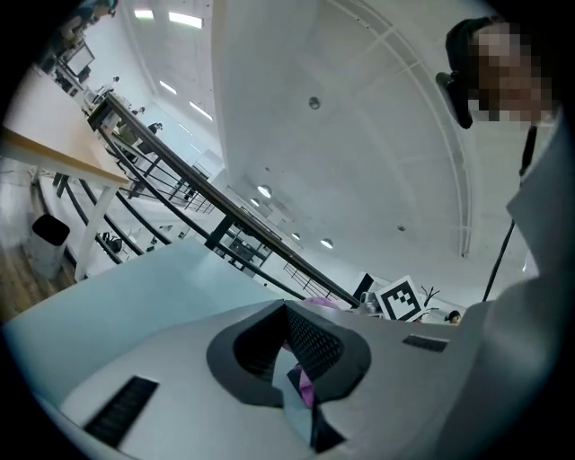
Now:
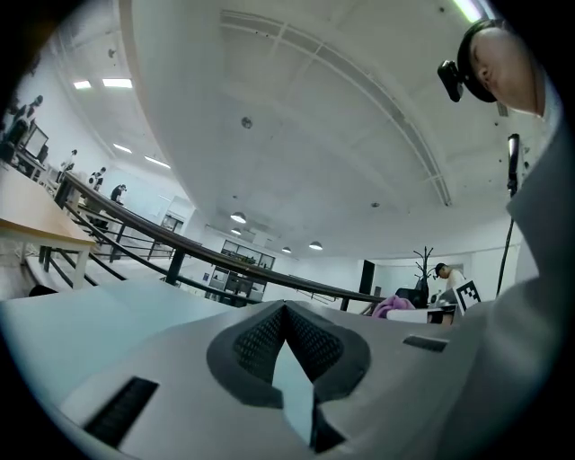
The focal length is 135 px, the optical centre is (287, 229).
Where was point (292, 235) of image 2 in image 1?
[307, 225]
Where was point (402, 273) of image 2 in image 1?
hidden
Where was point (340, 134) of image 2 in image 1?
[397, 149]
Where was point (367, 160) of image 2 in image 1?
[410, 184]
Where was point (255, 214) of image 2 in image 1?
[279, 192]
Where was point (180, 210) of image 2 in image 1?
[208, 165]
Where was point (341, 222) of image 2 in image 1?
[360, 231]
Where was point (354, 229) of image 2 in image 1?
[369, 242]
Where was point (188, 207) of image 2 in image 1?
[217, 164]
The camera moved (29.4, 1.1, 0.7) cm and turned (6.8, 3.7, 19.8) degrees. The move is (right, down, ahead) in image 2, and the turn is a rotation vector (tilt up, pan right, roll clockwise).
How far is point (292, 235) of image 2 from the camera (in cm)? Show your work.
Same point in image 1: (307, 225)
Lens distortion: small
With the camera's turn undone = (307, 225) rotated by (-6.8, -3.7, -19.8) degrees = (299, 236)
Parallax in x = 299 - 292 = 7 px, too small to triangulate
Depth by eye ≈ 583.7 cm
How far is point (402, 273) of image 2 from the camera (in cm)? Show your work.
Same point in image 1: hidden, so can't triangulate
Depth by eye ≈ 370.1 cm
